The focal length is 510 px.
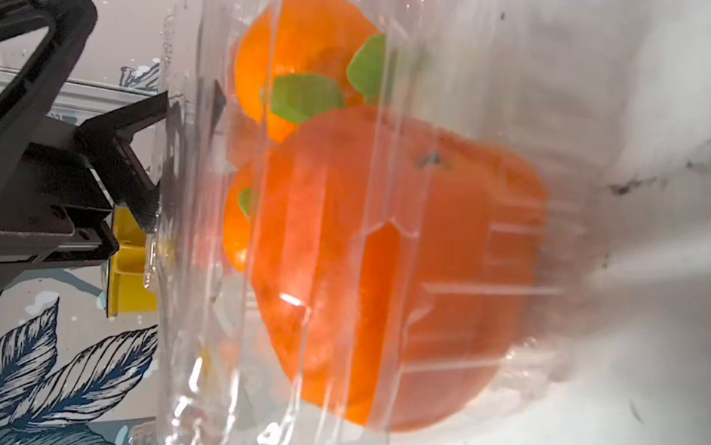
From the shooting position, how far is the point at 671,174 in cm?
10.4

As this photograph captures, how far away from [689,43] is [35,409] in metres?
0.865

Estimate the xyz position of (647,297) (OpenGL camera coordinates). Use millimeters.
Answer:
(62, -15, -107)

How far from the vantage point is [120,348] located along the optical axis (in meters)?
0.785

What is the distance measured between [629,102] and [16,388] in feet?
2.803

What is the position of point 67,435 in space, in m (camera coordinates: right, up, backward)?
(-0.418, -0.288, -0.736)

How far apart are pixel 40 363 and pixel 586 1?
840mm

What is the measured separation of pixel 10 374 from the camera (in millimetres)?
725

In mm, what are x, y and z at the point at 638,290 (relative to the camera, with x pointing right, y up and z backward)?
(61, -14, -109)

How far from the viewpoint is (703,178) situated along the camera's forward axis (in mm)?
98

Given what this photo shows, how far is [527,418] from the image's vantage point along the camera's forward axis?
0.447 ft

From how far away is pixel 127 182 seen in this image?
26.7 centimetres

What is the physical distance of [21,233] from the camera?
7.43 inches

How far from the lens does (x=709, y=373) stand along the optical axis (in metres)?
0.095

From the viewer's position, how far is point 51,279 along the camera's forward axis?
2.519ft
